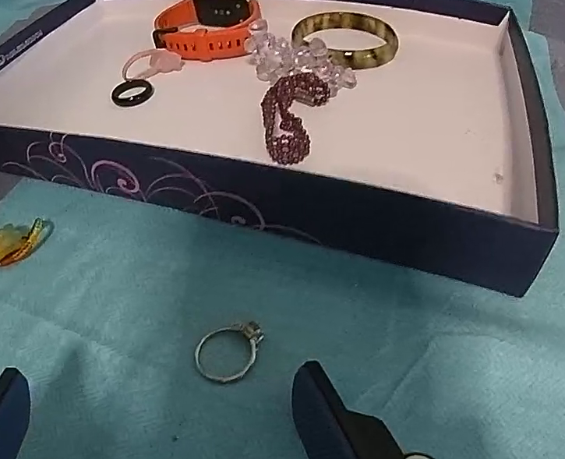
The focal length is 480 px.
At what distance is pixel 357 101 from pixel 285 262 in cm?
10.4

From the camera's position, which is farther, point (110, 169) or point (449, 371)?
point (110, 169)

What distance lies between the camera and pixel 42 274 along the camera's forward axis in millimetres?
161

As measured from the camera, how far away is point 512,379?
0.13 meters

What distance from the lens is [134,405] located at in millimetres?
127

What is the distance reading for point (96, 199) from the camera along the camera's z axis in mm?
188

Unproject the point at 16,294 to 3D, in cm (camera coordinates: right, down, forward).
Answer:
(-9.7, 2.4, 15.5)

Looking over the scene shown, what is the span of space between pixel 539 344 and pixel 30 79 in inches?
12.10

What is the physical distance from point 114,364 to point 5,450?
56 millimetres

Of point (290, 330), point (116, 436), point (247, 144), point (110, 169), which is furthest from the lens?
point (247, 144)

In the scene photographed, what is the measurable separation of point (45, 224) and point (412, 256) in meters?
0.14

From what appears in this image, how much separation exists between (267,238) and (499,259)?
0.263 feet

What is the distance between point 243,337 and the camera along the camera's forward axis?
0.14 meters

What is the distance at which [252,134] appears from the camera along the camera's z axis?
0.21 meters

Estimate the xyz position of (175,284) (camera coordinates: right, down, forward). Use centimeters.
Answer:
(-3.6, 1.9, 15.6)

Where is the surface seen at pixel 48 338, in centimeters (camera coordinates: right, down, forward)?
(-7.7, 3.7, 14.2)

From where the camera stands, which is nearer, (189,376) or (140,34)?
(189,376)

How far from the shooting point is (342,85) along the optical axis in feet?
0.77

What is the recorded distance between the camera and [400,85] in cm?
23.6

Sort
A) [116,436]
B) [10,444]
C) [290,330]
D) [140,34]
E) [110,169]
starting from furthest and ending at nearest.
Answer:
[140,34] → [110,169] → [290,330] → [116,436] → [10,444]

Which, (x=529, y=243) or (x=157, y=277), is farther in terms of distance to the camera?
(x=157, y=277)

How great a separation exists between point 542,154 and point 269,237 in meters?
0.11

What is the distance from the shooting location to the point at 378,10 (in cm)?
27.3
